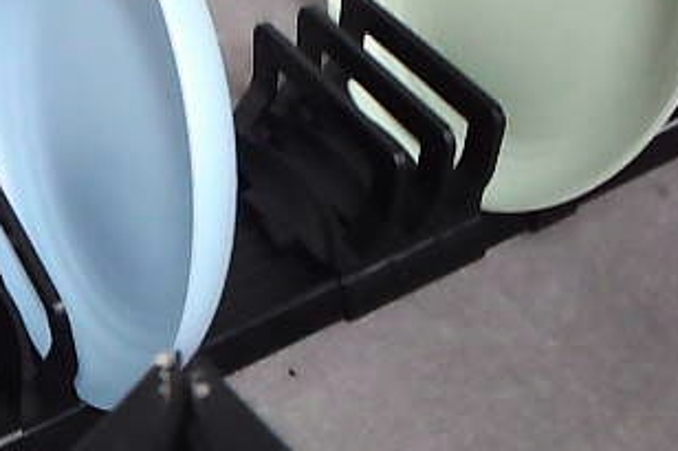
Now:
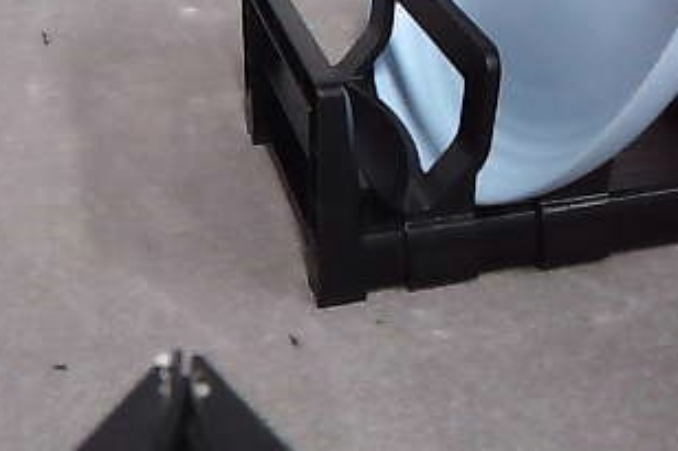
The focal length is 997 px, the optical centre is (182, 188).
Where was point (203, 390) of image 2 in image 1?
on the gripper
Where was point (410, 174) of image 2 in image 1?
[24, 370]
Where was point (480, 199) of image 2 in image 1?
[85, 394]
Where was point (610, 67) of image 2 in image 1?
[159, 281]
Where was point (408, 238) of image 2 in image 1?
[28, 442]
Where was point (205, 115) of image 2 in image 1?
out of view
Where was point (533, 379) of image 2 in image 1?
out of view
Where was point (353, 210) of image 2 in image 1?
out of view
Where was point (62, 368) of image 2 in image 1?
out of view
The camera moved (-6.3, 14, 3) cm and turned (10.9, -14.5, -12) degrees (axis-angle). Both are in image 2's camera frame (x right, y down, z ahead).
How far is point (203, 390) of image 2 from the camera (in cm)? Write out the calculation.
Match in image 1: it moves with the camera, so can't triangulate
Depth ≈ 11.8 cm
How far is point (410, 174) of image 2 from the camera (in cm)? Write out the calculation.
Match in image 1: (24, 370)
Lens distortion: small
Corrected for the turn = (24, 370) rotated by (-10.9, 14.5, 12) degrees = (219, 559)
Shift in y = 559 - 174 = 385 px
Pixels from centre = 559 - 188 = 371 px
Depth = (focal length · move down - pixels from centre · move ahead) / shift = (997 · 14 - 371 · 3) / 385 = (13958 - 1113) / 385 = 12845 / 385 = 33.4 cm
